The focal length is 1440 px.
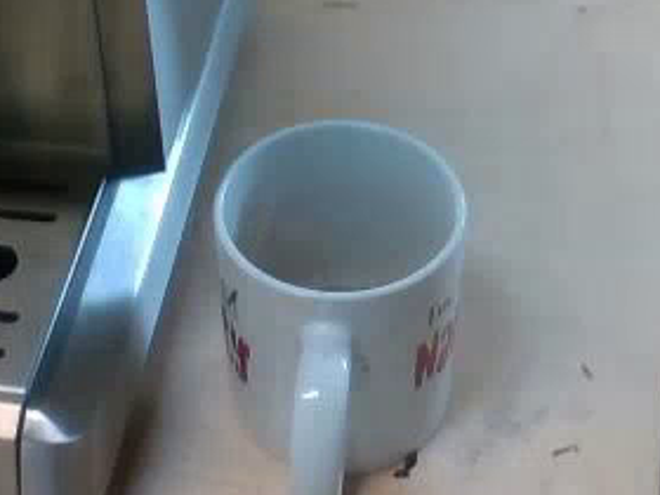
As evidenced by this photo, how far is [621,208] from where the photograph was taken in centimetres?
59.9

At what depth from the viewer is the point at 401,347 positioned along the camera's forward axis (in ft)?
1.519

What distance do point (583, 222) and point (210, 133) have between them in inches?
6.44

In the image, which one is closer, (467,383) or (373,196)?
(373,196)

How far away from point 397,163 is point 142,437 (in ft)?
0.444

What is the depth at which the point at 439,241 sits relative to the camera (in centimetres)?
48.0

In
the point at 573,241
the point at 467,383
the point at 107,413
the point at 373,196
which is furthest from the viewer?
the point at 573,241

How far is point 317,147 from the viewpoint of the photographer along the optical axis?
49.3 cm

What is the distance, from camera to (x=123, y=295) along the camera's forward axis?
0.494 meters

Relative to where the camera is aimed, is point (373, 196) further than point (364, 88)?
No

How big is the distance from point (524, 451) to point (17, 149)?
0.707ft

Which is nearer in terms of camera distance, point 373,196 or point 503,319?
point 373,196

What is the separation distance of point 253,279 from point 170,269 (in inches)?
4.09

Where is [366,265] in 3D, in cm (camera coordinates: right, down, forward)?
(1.3, 0.6, 51.9)

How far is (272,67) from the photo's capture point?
663mm

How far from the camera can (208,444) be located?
516 millimetres

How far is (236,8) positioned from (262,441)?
0.694 feet

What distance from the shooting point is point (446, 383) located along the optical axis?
0.511 metres

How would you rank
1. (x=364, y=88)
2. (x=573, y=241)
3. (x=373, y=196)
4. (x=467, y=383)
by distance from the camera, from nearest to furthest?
(x=373, y=196) → (x=467, y=383) → (x=573, y=241) → (x=364, y=88)

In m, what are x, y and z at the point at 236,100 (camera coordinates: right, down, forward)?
(-0.042, -0.067, 0.647)

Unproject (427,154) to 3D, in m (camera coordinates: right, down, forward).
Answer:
(0.032, -0.031, 0.481)

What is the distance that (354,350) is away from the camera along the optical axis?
1.489 feet

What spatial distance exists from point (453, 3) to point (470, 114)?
81 millimetres
